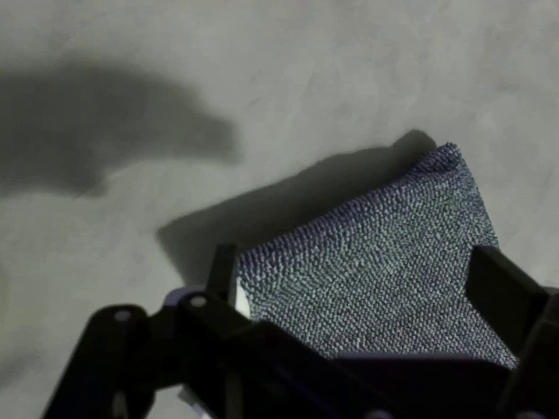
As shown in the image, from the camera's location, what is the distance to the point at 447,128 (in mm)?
308

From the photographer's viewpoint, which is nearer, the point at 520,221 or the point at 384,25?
the point at 384,25

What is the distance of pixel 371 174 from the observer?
11.31 inches

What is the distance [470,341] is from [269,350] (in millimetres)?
259

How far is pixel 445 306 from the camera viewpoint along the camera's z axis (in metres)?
0.289

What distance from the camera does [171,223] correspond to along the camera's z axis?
0.236 m

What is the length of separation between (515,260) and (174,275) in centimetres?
28.5

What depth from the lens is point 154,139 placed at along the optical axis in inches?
8.88

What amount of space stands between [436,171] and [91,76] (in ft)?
0.683

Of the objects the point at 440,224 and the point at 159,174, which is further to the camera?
the point at 440,224

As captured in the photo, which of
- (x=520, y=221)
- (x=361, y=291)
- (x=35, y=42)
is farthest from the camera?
(x=520, y=221)

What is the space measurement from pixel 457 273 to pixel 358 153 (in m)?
0.105

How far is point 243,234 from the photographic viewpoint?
0.838 ft

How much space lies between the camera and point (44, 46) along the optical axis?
0.198 metres

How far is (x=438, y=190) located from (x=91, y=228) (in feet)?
0.672

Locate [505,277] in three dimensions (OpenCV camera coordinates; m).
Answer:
(0.071, 0.021, 0.136)

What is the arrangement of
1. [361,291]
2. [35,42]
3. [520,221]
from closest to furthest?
[35,42]
[361,291]
[520,221]

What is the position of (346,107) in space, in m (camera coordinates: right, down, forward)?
(0.042, -0.065, 0.271)

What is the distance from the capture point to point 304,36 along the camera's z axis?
0.251 metres

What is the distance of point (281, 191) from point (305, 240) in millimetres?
40

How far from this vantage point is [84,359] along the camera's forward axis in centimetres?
9.1

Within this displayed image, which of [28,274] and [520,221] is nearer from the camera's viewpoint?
[28,274]

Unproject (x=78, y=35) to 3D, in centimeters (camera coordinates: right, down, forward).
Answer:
(-9.6, -8.3, 20.3)
